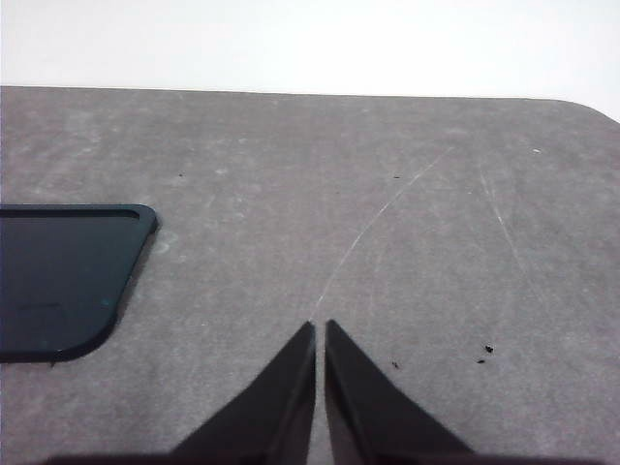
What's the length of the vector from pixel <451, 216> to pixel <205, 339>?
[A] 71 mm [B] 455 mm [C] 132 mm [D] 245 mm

D

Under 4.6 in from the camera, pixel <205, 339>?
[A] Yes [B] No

B

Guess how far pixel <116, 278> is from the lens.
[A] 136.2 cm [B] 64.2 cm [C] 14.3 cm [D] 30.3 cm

D

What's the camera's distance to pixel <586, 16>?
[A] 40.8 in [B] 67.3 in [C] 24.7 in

C

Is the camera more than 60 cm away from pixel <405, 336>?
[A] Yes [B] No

B

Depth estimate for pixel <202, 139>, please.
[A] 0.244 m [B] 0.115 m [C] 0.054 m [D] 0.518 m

D

